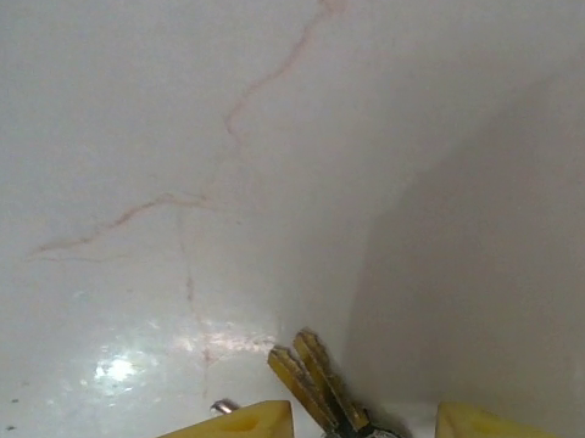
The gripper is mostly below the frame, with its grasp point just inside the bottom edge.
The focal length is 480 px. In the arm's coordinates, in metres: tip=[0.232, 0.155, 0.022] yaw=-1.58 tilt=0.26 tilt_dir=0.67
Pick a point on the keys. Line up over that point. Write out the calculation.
Keys: at (336, 425)
Going straight down, the gripper lands at: (371, 402)
Offset right in the image ≈ -0.007 m
Offset up in the image ≈ -0.006 m
Image right, in the arm's axes = (cos(yaw), sin(yaw)) = (cos(-1.58), sin(-1.58)) = (-0.009, -1.000)
Image up, in the arm's axes = (-sin(yaw), cos(yaw)) = (1.000, -0.009)
Move = offset right · image right + offset up · image up = -0.007 · (-0.009, -1.000) + (-0.006) · (1.000, -0.009) = (-0.006, 0.007) m
Goal = tip + move = (0.232, 0.155) + (-0.006, 0.007) = (0.226, 0.162) m
Length of the move = √((-0.006)² + 0.007²) = 0.009 m
Lined up before the move (within 0.02 m)? 0.009 < 0.02, so yes
